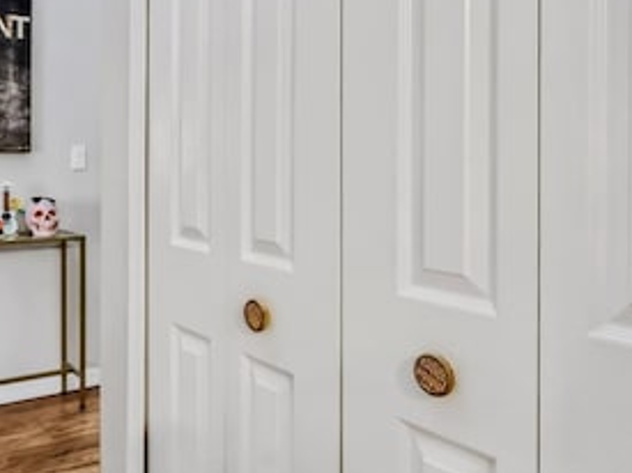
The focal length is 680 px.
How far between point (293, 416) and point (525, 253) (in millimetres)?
530

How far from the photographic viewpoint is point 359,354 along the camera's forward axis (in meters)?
1.10

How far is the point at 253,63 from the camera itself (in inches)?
48.4

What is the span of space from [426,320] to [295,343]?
0.28m

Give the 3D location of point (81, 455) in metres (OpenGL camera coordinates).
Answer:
(-0.92, -0.86, -2.64)

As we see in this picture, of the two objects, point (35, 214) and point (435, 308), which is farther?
point (35, 214)

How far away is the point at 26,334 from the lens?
3.11m

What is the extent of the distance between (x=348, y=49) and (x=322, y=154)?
0.56 ft

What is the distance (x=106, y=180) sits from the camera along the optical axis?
5.45 ft

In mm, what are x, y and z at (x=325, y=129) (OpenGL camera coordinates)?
(10, 172, -1105)

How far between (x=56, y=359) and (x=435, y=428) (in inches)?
105

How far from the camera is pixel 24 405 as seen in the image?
3.09 meters

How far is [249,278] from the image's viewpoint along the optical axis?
4.23 ft

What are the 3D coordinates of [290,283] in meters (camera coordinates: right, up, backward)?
(-0.05, -0.08, -1.20)

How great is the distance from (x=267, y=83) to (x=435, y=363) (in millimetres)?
543

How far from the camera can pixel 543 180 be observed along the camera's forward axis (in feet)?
2.83

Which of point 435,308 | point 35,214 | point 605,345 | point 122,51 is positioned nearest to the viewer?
point 605,345

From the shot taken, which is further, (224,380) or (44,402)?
(44,402)

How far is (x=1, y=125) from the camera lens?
2875 millimetres

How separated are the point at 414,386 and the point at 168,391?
0.68m

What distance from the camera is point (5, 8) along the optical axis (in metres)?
2.84

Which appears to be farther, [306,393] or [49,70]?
[49,70]

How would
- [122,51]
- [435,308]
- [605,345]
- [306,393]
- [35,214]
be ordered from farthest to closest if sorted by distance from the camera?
[35,214] → [122,51] → [306,393] → [435,308] → [605,345]
